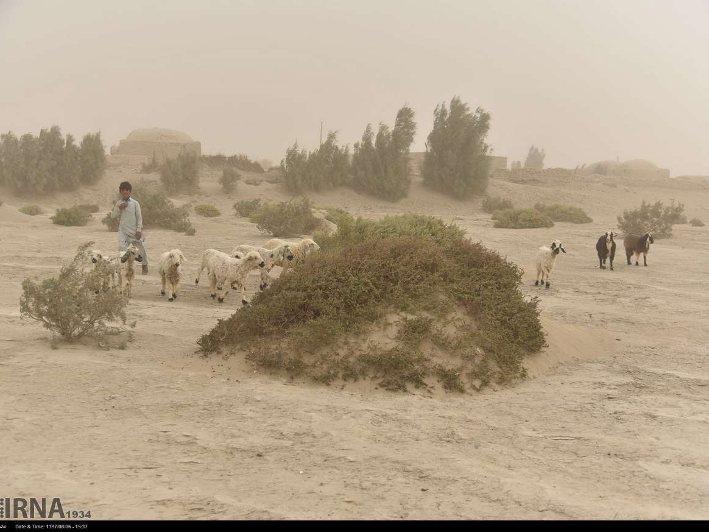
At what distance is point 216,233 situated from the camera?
73.9ft

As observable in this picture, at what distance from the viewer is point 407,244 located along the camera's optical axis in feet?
29.0

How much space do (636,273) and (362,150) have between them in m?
27.7

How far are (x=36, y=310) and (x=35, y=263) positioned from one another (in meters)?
7.76

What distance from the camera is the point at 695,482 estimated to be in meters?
4.57

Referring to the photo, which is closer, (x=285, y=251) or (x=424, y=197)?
(x=285, y=251)

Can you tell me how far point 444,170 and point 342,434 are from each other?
130 ft

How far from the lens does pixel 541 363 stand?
8157mm

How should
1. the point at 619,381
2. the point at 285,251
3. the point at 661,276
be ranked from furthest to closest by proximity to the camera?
the point at 661,276 → the point at 285,251 → the point at 619,381

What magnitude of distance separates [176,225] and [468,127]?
28.4m

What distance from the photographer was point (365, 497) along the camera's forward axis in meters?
4.29

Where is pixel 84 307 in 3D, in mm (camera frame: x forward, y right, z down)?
(7955, -3429, 526)

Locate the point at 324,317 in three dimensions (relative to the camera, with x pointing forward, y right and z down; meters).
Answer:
(7.59, -0.37, 0.63)

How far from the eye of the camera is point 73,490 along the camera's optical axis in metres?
4.22

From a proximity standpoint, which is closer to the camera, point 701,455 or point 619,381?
point 701,455

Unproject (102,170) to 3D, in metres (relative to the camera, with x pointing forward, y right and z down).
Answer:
(36.29, -14.59, -5.50)

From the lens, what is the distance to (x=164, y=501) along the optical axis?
13.5 ft

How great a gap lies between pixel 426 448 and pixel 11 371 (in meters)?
4.55

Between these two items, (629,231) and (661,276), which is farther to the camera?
(629,231)

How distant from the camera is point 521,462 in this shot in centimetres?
505

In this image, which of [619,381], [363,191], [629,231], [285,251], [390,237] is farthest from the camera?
[363,191]

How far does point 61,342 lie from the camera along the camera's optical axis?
7905 mm

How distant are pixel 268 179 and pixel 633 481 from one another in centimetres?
3822
